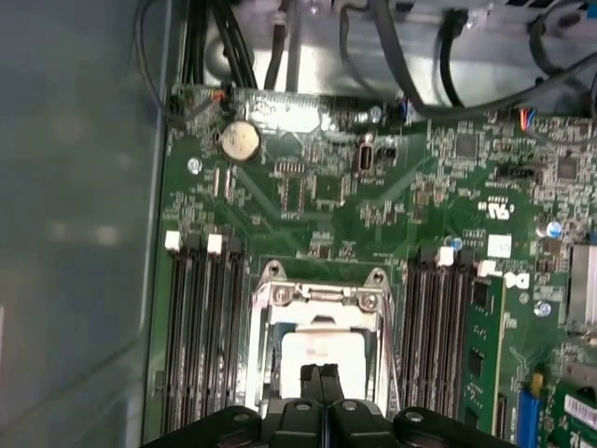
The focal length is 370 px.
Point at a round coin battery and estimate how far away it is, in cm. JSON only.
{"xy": [240, 140], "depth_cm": 19.1}
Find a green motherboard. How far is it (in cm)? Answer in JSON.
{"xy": [317, 209], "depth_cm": 19.8}
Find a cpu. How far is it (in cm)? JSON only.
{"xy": [323, 348], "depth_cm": 18.8}
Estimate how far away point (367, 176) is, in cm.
19.9
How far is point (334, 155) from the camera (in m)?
0.199
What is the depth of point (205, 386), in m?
0.192
